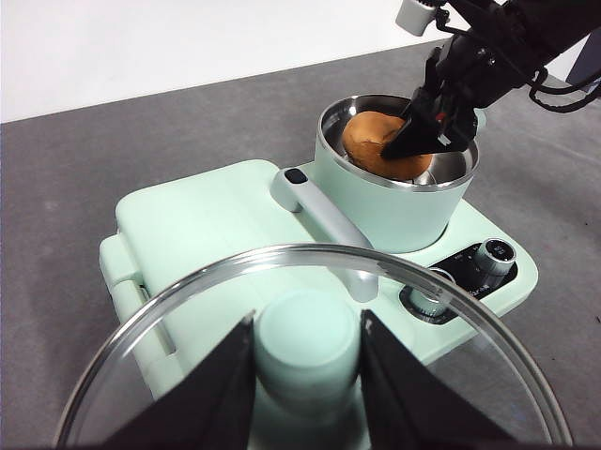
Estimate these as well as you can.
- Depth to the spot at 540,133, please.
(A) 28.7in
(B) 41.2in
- A
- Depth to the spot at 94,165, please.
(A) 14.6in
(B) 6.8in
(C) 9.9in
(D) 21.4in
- D
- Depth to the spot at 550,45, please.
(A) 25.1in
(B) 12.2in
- B
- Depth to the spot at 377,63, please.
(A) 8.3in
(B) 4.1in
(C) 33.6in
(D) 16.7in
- C
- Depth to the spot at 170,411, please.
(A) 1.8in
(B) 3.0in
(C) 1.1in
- B
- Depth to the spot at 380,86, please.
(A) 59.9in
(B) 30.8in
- B
